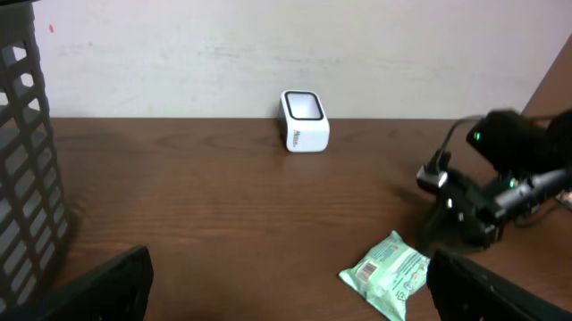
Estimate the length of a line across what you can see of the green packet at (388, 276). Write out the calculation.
Actual size ~ 9.1 cm
Opposite edges: (367, 302), (412, 248)
Size in the image = sqrt((412 - 367)**2 + (302 - 248)**2) = 70 px
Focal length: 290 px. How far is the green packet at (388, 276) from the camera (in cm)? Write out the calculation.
Depth = focal length * actual size / size in the image = 290 * 9.1 / 70 = 37.7 cm
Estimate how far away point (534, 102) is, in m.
0.875
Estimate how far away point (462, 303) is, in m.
0.079
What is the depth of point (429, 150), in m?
0.687
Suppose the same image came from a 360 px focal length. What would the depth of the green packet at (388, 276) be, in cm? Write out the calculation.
Depth = focal length * actual size / size in the image = 360 * 9.1 / 70 = 46.8 cm
